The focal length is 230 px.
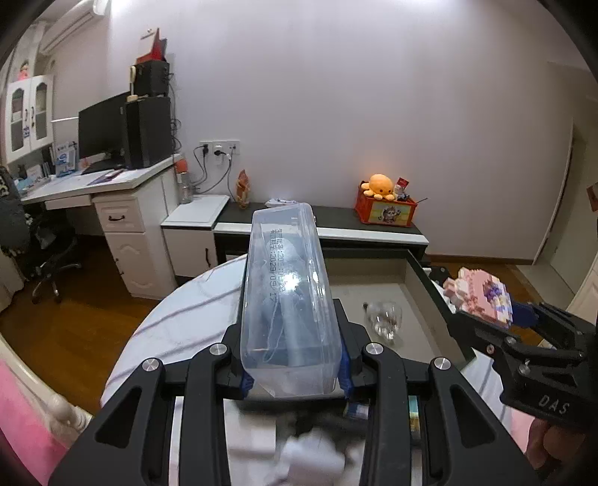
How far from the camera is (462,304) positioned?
11.8cm

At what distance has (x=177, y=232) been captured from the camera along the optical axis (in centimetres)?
109.1

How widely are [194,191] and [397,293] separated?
4.463 ft

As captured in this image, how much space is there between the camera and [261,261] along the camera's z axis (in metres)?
0.092

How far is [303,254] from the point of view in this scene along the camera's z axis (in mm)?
93

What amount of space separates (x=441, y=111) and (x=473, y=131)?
33.9 centimetres

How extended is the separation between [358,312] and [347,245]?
0.846 meters

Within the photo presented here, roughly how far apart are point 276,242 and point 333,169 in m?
1.328

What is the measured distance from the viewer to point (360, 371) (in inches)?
2.72

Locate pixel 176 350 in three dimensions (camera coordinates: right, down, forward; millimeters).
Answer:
(-149, 132, 244)

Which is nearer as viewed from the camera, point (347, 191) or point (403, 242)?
point (403, 242)

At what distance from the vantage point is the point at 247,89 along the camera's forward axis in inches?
41.41

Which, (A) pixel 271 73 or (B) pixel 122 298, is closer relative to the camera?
(A) pixel 271 73

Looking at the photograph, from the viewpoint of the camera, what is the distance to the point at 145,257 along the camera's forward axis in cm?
100.2

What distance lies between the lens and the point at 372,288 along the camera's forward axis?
37.1cm

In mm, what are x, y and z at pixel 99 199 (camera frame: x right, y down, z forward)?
(-933, -224, 795)

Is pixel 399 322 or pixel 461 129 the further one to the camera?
pixel 461 129
